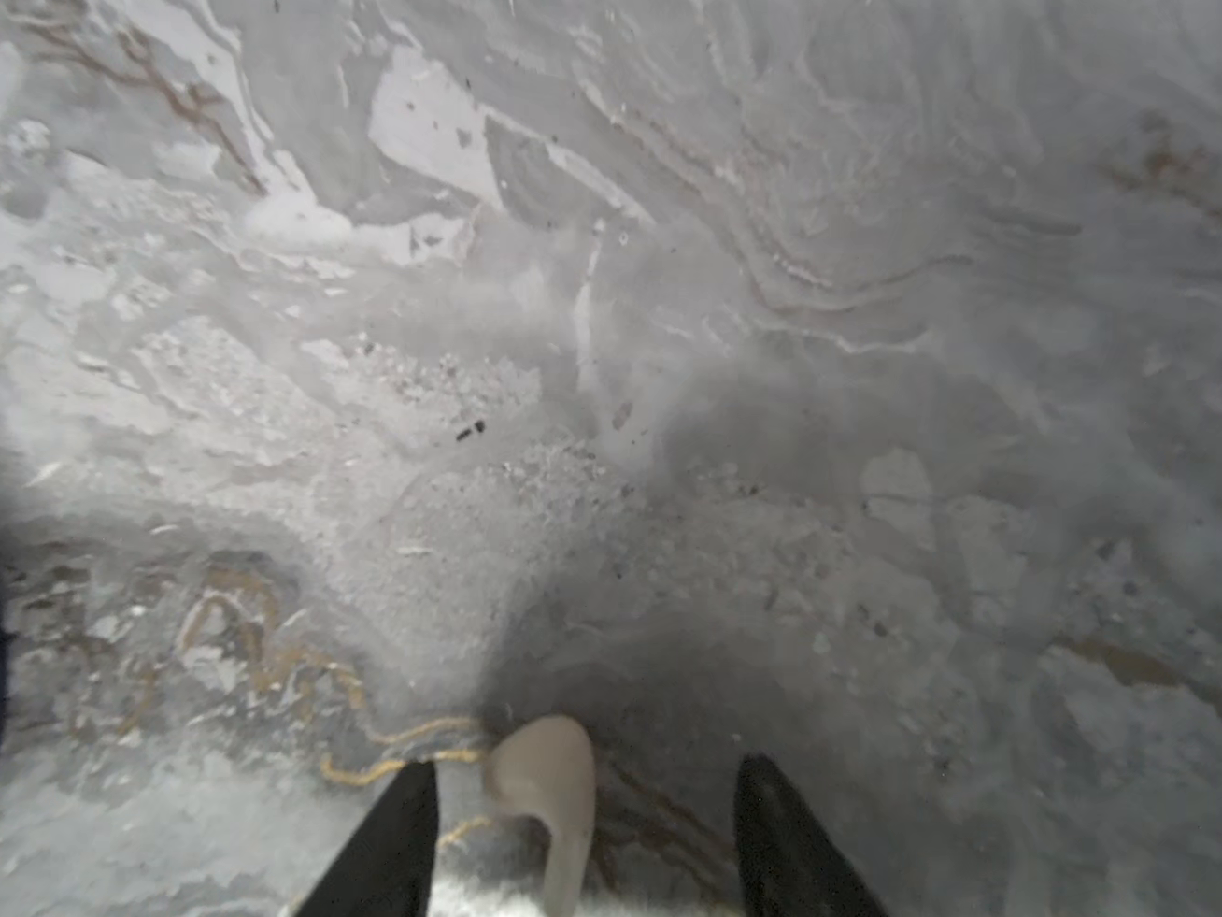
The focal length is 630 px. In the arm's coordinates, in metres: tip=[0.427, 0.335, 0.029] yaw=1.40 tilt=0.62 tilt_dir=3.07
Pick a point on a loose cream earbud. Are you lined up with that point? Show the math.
Loose cream earbud: pixel (539, 767)
Where the gripper would land if lowered vertically: (600, 771)
Gap right in the image ≈ -0.009 m
Gap up in the image ≈ 0.001 m
Image right, in the arm's axes = (cos(yaw), sin(yaw)) = (cos(1.40), sin(1.40)) = (0.170, 0.985)
Image up, in the arm's axes = (-sin(yaw), cos(yaw)) = (-0.985, 0.170)
Move = gap right · image right + gap up · image up = -0.009 · (0.170, 0.985) + 0.001 · (-0.985, 0.170) = (-0.003, -0.009) m
New position = tip + move = (0.427, 0.335) + (-0.003, -0.009) = (0.424, 0.326) m
Length of the move = √((-0.003)² + (-0.009)²) = 0.009 m
Lined up (within 0.02 m)? 0.009 < 0.02, so yes
